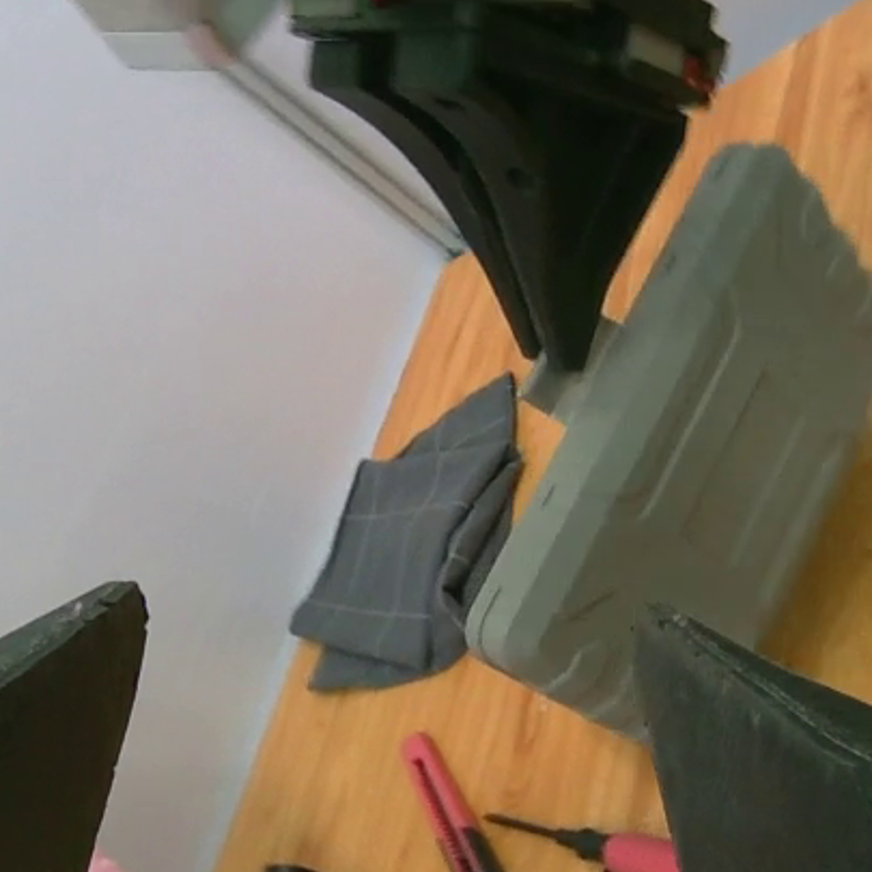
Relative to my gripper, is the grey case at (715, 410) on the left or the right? From what I can see, right.
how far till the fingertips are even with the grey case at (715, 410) That'd be 11.8 cm.
